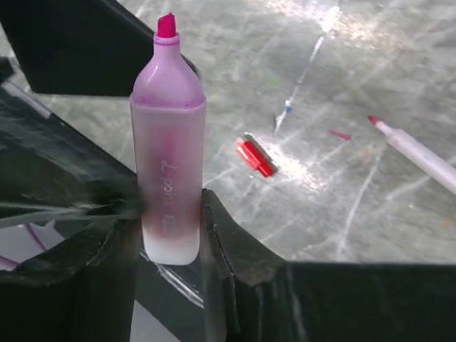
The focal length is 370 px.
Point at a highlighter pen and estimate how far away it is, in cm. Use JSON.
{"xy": [169, 155], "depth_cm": 12.0}
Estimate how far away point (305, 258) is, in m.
0.300
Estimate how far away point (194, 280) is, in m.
0.355
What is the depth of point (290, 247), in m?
0.307
